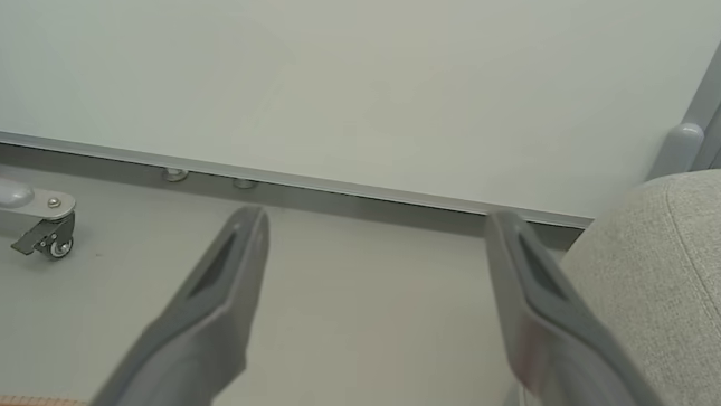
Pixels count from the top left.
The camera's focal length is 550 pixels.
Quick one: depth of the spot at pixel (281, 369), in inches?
23.9 inches
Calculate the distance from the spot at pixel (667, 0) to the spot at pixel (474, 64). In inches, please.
7.8 inches
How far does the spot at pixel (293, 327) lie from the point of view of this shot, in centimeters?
64.9 centimeters
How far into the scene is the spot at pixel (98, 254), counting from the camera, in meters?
0.714 meters
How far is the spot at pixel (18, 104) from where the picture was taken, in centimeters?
73.1 centimeters
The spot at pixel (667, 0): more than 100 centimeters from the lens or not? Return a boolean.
false
